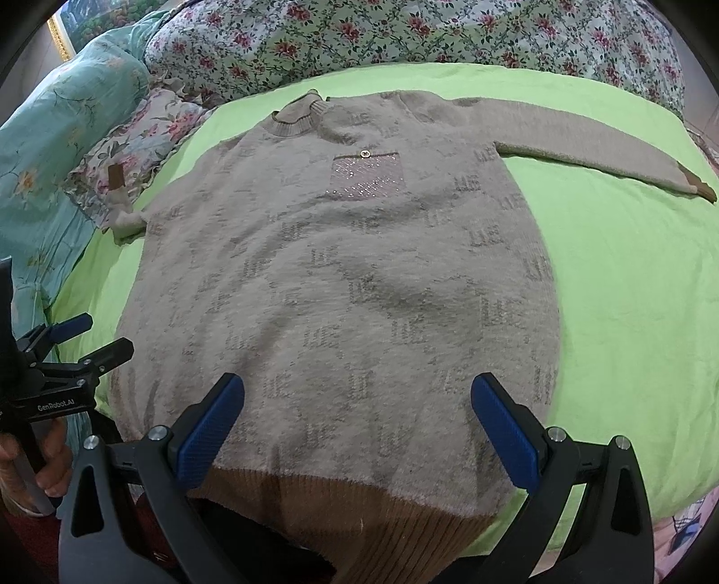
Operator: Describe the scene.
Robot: A taupe knit sweater with brown ribbed trim is spread out on a bed with a bright green sheet. Floral bedding and a light blue-green floral fabric lie around the edges. Black grippers with blue pads are in the foreground, and a hand holds another one at the left.
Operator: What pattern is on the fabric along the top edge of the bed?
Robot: Red flowers with green leaves
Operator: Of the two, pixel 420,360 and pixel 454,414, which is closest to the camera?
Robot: pixel 454,414
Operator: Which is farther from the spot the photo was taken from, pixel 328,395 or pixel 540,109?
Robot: pixel 540,109
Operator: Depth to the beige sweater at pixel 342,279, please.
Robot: around 207 mm
